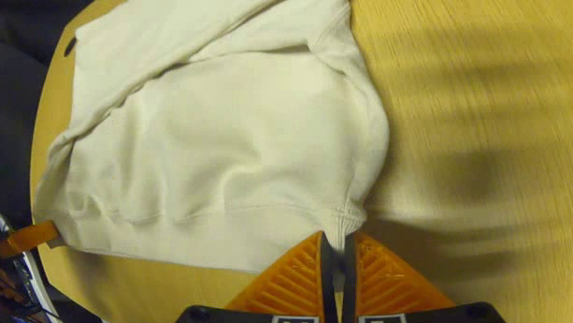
more distant of the surface at <470, 42> / the surface at <552, 169> ... The surface at <470, 42>.
measured distance the surface at <381, 231> to the surface at <281, 189> ... 70mm.
nearest to cam (the surface at <537, 201>|the surface at <489, 76>) ... The surface at <537, 201>.
depth at the surface at <257, 258> ... 197mm.
the surface at <381, 231> camera range ... 180mm.
the surface at <281, 189> camera distance ... 193mm.
